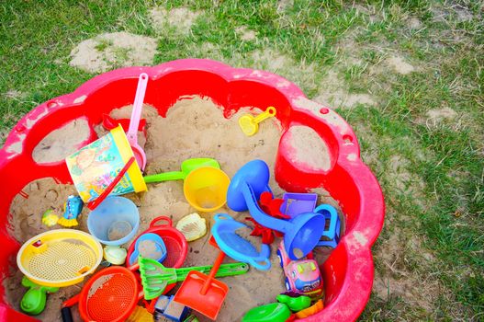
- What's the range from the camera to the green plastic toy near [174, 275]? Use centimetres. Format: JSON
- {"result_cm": 135.6}
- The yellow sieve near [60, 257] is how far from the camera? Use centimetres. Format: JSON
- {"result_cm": 140.1}
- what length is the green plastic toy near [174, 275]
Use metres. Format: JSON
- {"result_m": 0.214}
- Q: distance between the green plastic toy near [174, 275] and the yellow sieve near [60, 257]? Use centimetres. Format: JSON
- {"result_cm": 25.1}
